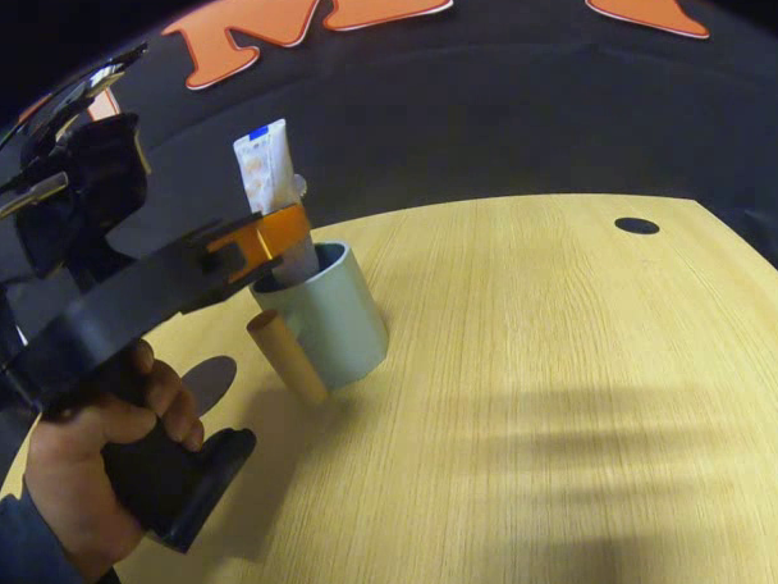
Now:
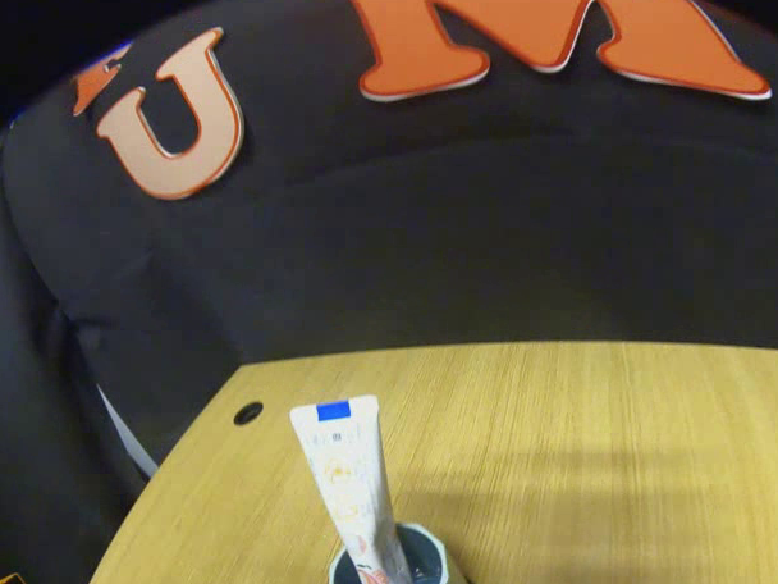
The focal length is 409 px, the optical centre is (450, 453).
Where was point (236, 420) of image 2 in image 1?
hidden
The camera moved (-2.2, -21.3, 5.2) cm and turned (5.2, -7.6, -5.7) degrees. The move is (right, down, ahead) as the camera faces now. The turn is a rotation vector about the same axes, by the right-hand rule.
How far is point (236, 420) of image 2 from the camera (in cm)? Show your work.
Same point in image 1: hidden, so can't triangulate
Estimated depth ≈ 53.4 cm
